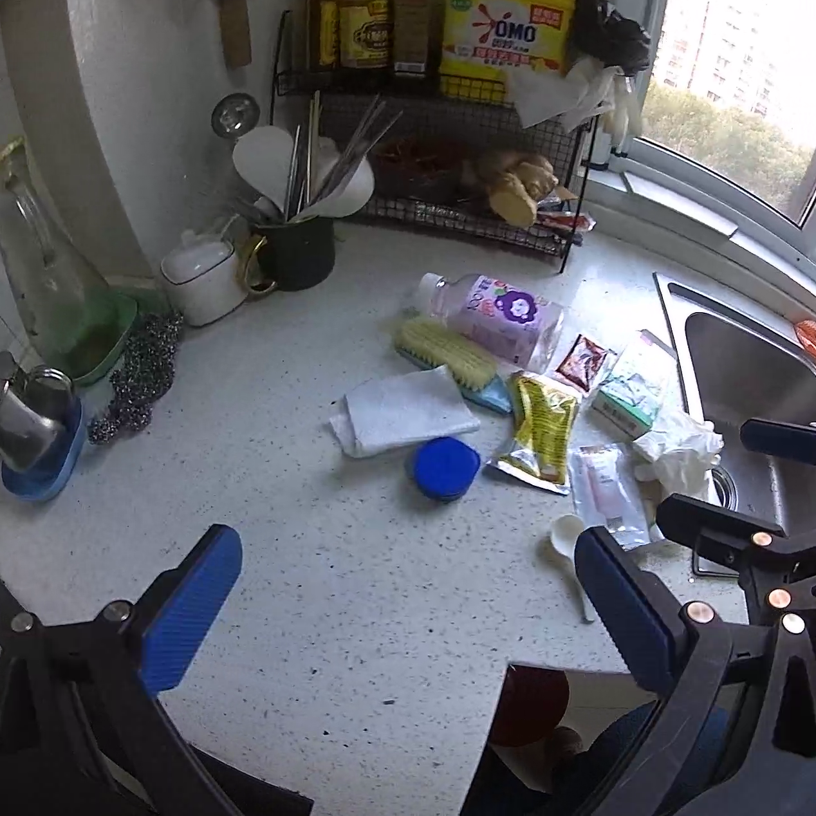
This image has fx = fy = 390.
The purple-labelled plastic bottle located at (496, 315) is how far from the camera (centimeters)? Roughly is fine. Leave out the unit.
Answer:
30
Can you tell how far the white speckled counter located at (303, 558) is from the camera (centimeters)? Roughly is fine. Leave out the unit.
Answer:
24
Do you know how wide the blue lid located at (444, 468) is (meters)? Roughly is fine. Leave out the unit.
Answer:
0.05
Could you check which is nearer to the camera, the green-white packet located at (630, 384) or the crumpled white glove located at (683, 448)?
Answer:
crumpled white glove
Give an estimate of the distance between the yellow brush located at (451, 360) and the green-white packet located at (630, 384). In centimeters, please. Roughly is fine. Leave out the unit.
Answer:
16
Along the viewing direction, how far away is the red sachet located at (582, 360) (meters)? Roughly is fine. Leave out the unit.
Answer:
0.34
